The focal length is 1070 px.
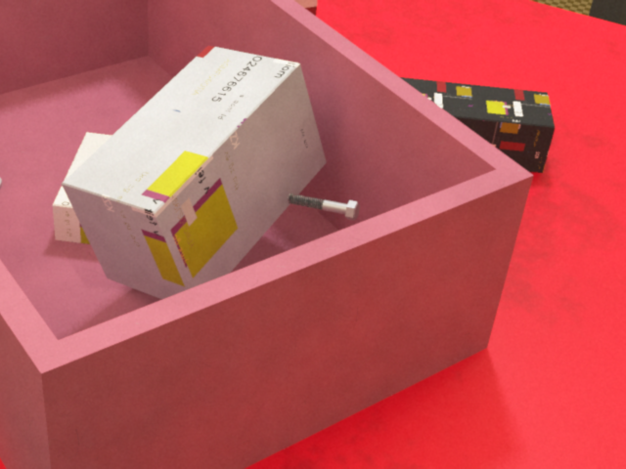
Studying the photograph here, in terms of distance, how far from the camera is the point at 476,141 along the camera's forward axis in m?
0.549

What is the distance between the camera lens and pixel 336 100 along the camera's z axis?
0.626 metres

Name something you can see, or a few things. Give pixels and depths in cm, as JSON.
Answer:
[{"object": "box", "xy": [198, 172], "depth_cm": 53.2}, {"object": "bolt", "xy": [327, 205], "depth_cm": 59.4}]

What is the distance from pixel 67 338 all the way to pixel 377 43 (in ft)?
1.685

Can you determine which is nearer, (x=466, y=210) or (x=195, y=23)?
(x=466, y=210)

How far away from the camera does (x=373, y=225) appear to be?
1.600ft

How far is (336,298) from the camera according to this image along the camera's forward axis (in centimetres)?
48.8

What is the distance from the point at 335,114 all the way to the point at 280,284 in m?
0.199

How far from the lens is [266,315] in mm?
464

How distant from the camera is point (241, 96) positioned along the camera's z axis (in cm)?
56.9

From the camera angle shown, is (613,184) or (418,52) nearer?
(613,184)

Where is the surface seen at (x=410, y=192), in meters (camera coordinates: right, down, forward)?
(0.054, -0.023, 0.596)

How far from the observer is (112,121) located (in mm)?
743

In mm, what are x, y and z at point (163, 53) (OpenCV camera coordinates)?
(-111, -135, 793)

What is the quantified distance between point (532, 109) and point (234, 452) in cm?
34.7

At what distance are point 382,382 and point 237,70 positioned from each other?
0.612ft

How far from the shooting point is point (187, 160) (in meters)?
0.537
